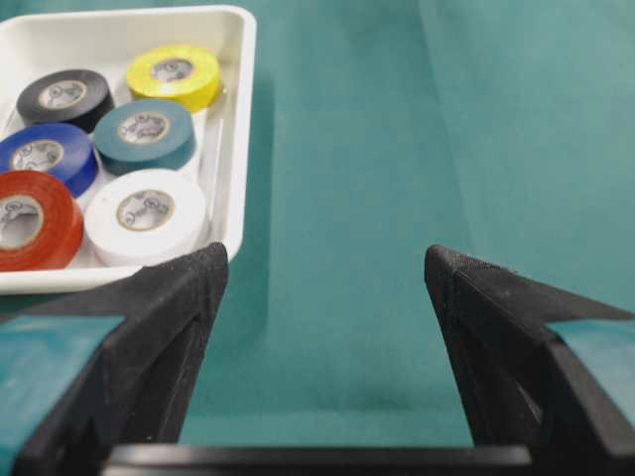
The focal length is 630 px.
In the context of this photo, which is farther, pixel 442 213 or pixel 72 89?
pixel 72 89

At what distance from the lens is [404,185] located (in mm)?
449

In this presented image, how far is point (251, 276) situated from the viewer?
0.398 metres

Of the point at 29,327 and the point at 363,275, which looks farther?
the point at 363,275

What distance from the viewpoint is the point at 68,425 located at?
0.091 m

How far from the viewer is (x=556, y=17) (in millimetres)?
593

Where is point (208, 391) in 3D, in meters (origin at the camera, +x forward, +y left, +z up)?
(0.345, 0.057, -0.089)

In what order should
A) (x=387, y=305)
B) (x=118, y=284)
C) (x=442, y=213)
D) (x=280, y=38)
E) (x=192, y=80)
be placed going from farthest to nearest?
(x=280, y=38), (x=192, y=80), (x=442, y=213), (x=387, y=305), (x=118, y=284)

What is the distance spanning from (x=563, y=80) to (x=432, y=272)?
16.68 inches

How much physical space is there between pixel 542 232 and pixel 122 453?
0.369m

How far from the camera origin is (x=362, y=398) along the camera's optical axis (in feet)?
1.115

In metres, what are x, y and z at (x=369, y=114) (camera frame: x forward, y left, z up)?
(0.506, -0.044, 0.088)

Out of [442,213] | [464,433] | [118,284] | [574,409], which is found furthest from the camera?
[442,213]

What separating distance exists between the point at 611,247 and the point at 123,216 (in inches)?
12.28

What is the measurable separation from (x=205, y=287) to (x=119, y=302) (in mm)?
31

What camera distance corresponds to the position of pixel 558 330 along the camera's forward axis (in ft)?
0.329

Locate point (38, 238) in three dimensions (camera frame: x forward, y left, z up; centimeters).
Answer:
(38.9, 16.8, -0.8)

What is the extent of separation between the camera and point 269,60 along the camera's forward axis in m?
0.562

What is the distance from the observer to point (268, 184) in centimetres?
45.3

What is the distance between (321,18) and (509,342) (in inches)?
21.52

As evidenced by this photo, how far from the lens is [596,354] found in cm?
9.2

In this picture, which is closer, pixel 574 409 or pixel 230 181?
pixel 574 409

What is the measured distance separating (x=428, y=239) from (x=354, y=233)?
47mm
